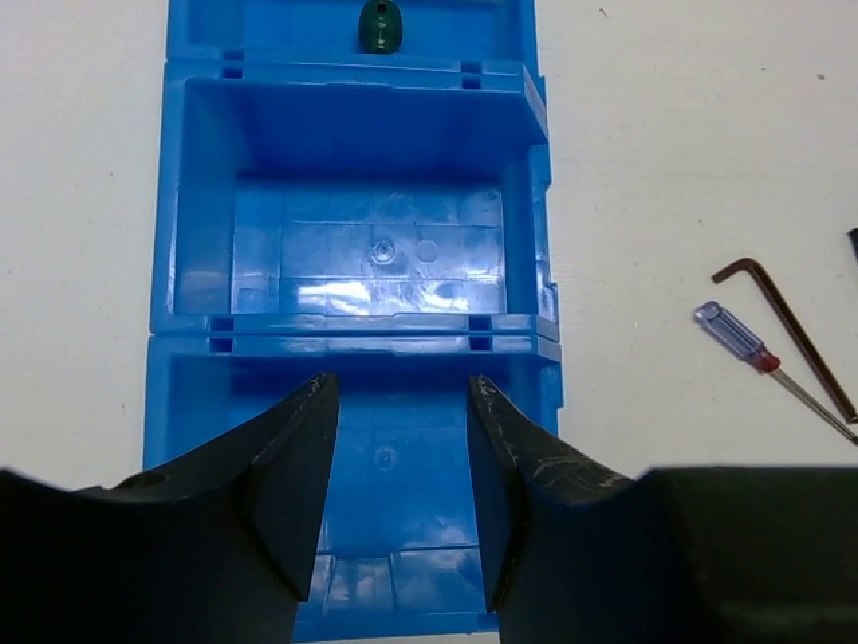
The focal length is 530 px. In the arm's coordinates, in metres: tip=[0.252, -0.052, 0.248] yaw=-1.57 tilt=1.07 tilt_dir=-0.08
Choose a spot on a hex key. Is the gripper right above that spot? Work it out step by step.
Hex key: at (752, 267)
Going straight down, the gripper lands at: (367, 408)
Error right in the image ≈ 0.309 m
Error up in the image ≈ 0.115 m
Image right, in the arm's axes = (cos(yaw), sin(yaw)) = (cos(-1.57), sin(-1.57)) = (0.001, -1.000)
Image up, in the arm's axes = (-sin(yaw), cos(yaw)) = (1.000, 0.001)
Move = error right · image right + error up · image up = 0.309 · (0.001, -1.000) + 0.115 · (1.000, 0.001) = (0.115, -0.309) m
Target = tip + move = (0.252, -0.052) + (0.115, -0.309) = (0.367, -0.361) m
Distance to move = √(0.115² + (-0.309)²) = 0.330 m
Lined up (within 0.02 m)? 0.330 ≥ 0.02, so no
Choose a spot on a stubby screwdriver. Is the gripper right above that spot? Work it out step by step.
Stubby screwdriver: at (721, 325)
Going straight down, the gripper lands at: (367, 408)
Error right in the image ≈ 0.272 m
Error up in the image ≈ 0.065 m
Image right, in the arm's axes = (cos(yaw), sin(yaw)) = (cos(-1.57), sin(-1.57)) = (0.001, -1.000)
Image up, in the arm's axes = (-sin(yaw), cos(yaw)) = (1.000, 0.001)
Move = error right · image right + error up · image up = 0.272 · (0.001, -1.000) + 0.065 · (1.000, 0.001) = (0.065, -0.272) m
Target = tip + move = (0.252, -0.052) + (0.065, -0.272) = (0.317, -0.324) m
Distance to move = √(0.065² + (-0.272)²) = 0.280 m
Lined up (within 0.02 m)? 0.280 ≥ 0.02, so no
